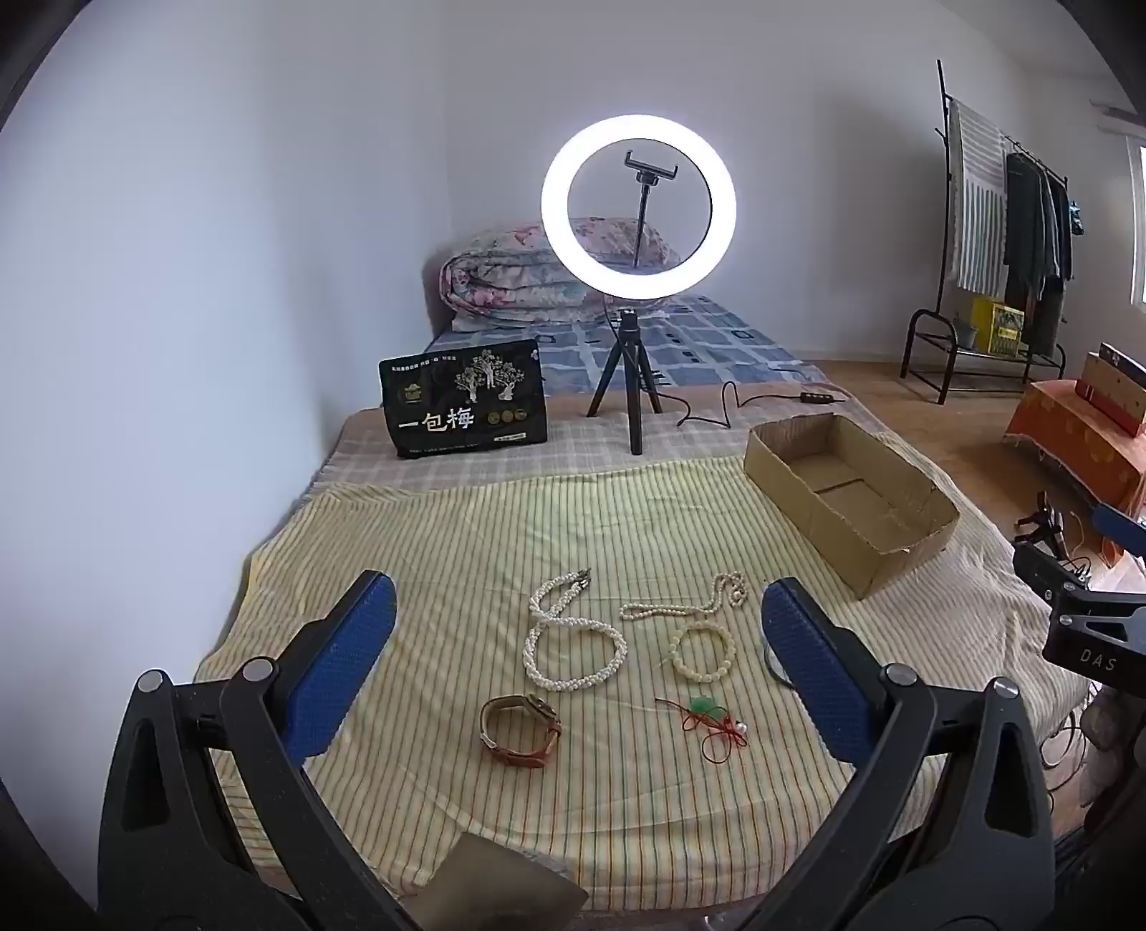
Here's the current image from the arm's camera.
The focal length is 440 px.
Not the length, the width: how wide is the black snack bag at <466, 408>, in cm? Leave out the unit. 15
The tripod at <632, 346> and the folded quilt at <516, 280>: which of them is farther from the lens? folded quilt
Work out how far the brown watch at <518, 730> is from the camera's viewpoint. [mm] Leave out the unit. 284
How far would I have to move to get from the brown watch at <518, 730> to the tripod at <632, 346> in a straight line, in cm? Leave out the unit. 51
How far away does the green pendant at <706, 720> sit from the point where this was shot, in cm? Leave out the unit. 28
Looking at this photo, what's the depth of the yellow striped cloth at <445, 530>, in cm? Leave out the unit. 48
